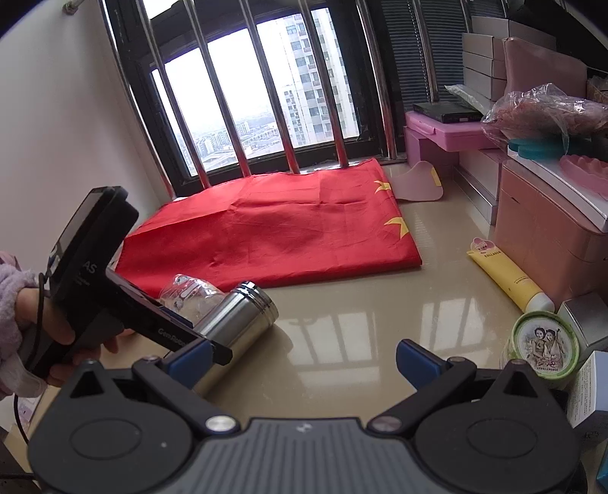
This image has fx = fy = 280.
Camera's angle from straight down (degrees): 57
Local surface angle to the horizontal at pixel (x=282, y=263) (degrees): 8
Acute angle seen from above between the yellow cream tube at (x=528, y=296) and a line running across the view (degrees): 90
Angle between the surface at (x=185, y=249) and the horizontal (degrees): 18
